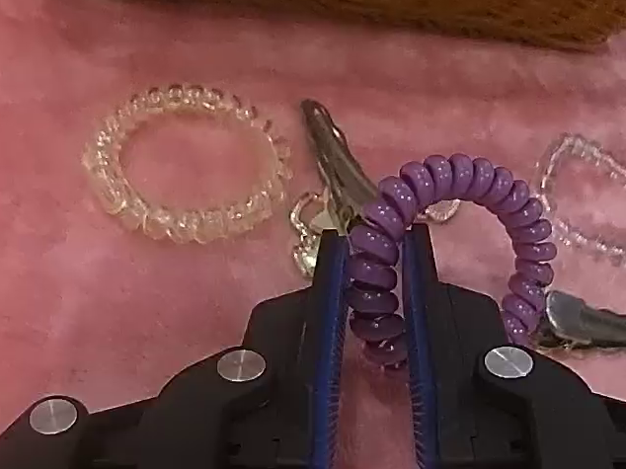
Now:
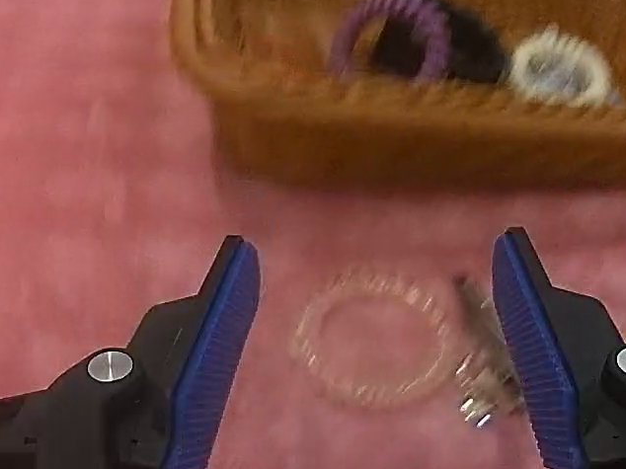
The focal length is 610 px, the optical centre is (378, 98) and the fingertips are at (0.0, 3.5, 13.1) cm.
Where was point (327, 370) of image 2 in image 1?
[126, 192]
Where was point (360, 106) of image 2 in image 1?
out of view
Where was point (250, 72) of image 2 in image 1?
out of view
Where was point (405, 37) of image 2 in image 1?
out of view
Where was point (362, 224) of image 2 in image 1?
[203, 41]
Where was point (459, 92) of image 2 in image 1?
out of view
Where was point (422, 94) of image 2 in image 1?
out of view
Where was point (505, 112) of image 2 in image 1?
out of view
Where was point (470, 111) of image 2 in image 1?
out of view
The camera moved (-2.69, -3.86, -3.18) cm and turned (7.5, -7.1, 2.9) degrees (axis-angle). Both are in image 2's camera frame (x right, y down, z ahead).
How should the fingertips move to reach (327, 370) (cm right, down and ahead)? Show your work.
Match in image 1: (126, 192)
Lens distortion: too large to triangulate
Depth by eye ≈ 17.2 cm
Right of the camera ≈ -1.6 cm
Down from the camera ≈ 8.3 cm
From the fingertips = (right, down, depth) − fingertips = (-1.6, 8.3, 17.2) − (0.0, 3.5, 13.1) = (-1.6, 4.8, 4.1) cm
Is that point where the fingertips would close? no
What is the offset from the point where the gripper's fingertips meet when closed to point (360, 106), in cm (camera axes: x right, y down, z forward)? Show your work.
Match in image 1: out of view, so can't triangulate
Depth by eye ≈ 18.6 cm
Right of the camera = (x − centre x) × depth ÷ focal length = (360 − 378) × 18.6 ÷ 610 = -0.5 cm
Down from the camera = (y − centre y) × depth ÷ focal length = (106 − 98) × 18.6 ÷ 610 = 0.2 cm
From the fingertips = (right, down, depth) − fingertips = (-0.5, 0.2, 18.6) − (0.0, 3.5, 13.1) = (-0.5, -3.3, 5.5) cm
Is that point where the fingertips would close? no
